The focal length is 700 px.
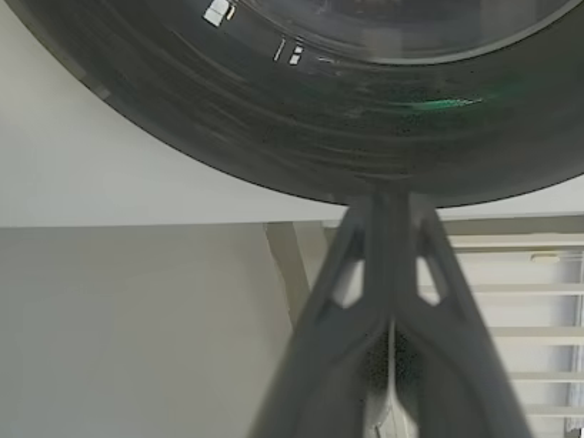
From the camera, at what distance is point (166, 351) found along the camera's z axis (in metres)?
1.194

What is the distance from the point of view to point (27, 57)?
502 mm

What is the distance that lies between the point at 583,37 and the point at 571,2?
0.023 meters

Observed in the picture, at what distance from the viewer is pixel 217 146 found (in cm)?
46.8

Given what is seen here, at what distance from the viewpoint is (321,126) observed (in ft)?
1.491

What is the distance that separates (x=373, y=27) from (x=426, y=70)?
5.2cm

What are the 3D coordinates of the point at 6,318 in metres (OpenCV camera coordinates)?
(-0.304, 0.107, 0.812)

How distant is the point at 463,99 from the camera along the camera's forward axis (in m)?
0.431

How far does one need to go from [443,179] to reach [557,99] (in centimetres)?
9.0

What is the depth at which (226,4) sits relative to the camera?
438 millimetres

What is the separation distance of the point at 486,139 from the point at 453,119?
0.082 ft

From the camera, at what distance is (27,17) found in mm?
427

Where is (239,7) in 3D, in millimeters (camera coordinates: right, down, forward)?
(-33, -134, 441)

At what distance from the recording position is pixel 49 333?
88.9 centimetres

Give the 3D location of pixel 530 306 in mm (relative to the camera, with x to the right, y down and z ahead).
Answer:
(650, 241, 1847)

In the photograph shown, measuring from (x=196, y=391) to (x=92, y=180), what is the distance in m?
0.804

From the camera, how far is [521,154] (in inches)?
16.98
